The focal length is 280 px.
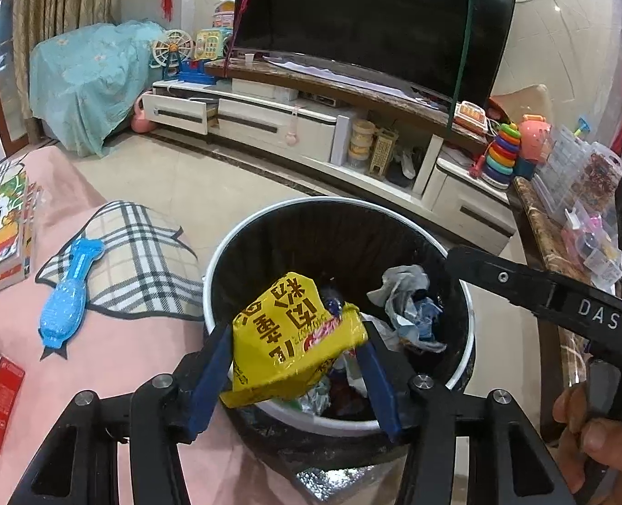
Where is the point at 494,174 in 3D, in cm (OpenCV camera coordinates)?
(65.4, -27.5, 82.3)

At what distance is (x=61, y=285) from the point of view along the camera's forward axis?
6.34 inches

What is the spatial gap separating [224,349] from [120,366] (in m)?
0.110

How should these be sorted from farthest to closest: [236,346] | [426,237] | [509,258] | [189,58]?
[189,58] > [509,258] > [426,237] > [236,346]

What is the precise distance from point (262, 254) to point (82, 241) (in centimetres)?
17.3

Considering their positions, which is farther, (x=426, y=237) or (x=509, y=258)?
(x=509, y=258)

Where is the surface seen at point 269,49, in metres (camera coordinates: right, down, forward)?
(-0.176, -0.957, 1.065)

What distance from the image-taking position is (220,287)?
0.191 meters

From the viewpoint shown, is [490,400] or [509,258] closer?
[490,400]

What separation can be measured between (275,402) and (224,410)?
0.045 m

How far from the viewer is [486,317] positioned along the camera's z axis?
66.5cm

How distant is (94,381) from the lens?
13.4 cm

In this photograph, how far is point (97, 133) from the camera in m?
1.120

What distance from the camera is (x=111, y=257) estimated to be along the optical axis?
0.668 ft

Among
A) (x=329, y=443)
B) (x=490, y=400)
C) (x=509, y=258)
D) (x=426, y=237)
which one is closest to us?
(x=490, y=400)

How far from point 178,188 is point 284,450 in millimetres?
1164

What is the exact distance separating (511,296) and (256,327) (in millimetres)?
123

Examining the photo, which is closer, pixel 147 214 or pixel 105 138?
pixel 147 214

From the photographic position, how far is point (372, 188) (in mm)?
1084

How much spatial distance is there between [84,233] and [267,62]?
49.06 inches

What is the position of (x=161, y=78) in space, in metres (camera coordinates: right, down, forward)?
(-0.868, -1.051, 1.274)

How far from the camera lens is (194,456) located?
12.0cm

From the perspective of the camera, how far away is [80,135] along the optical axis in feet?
3.475
